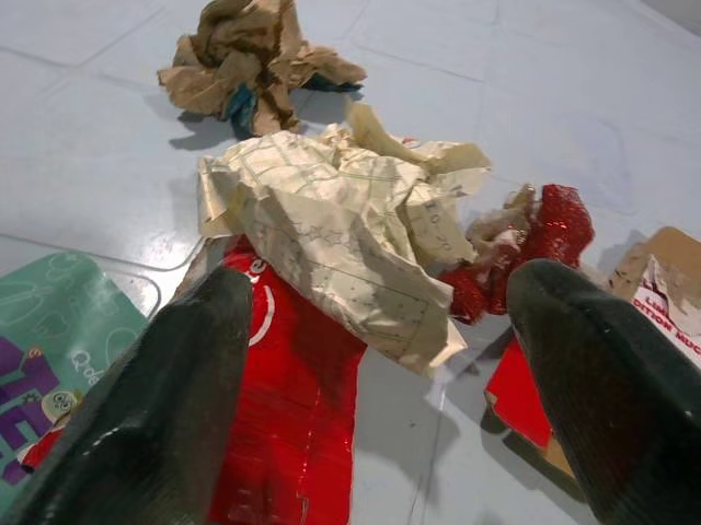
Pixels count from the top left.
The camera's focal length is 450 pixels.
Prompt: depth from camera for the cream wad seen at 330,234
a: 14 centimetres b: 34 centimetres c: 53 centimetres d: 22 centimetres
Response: a: 14 centimetres

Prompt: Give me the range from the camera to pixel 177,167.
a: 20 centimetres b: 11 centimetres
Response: a: 20 centimetres

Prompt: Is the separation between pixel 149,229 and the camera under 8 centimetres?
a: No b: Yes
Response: a: No

